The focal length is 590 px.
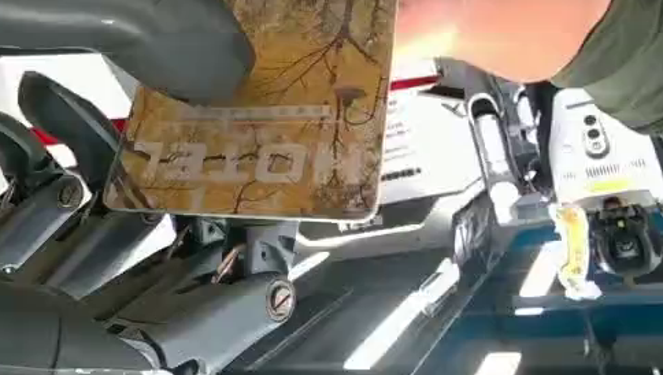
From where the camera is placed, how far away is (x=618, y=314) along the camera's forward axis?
4.168 meters

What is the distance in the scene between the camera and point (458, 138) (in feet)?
24.915

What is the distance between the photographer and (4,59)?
3.108 meters

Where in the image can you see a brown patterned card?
(280, 96)

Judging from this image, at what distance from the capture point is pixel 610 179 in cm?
181.7

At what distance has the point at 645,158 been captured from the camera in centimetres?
178.2

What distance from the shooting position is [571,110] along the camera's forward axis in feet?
5.923
